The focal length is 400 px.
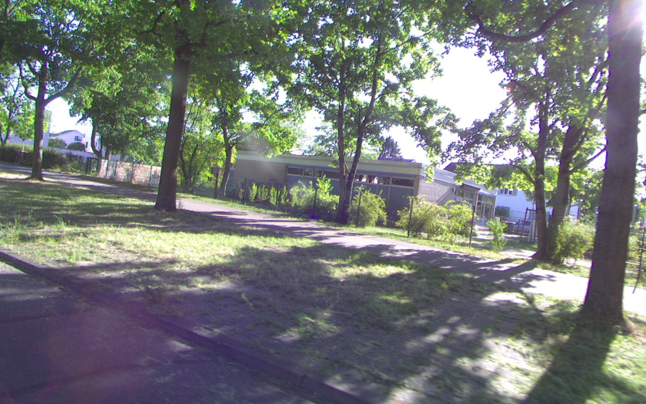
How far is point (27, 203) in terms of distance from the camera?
39.6ft

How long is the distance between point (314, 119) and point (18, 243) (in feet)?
55.2

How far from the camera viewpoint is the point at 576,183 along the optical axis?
13.5 m

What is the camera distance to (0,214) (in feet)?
31.0

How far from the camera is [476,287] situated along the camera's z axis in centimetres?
778

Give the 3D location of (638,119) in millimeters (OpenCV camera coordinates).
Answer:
(4501, -1126, 5428)

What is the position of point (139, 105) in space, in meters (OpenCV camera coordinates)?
(-14.29, -7.24, 32.28)

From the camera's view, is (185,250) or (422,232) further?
(422,232)

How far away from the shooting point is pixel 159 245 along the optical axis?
7927mm

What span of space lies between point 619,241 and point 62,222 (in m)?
11.2

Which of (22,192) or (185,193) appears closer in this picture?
(22,192)

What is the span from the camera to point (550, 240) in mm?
13887

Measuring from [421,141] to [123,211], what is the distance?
12.4 m

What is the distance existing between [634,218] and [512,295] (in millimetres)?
2468

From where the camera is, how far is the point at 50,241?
7.18 meters

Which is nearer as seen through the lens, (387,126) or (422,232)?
(422,232)

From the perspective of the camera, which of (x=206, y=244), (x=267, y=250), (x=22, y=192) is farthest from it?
(x=22, y=192)

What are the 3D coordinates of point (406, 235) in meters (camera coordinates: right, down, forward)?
(3.75, 1.45, 17.68)

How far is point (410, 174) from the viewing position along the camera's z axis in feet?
77.9

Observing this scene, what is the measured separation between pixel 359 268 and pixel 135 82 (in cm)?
2563

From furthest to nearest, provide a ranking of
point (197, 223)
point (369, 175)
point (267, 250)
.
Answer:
1. point (369, 175)
2. point (197, 223)
3. point (267, 250)

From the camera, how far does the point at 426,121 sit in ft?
66.4

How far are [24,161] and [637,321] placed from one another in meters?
49.1
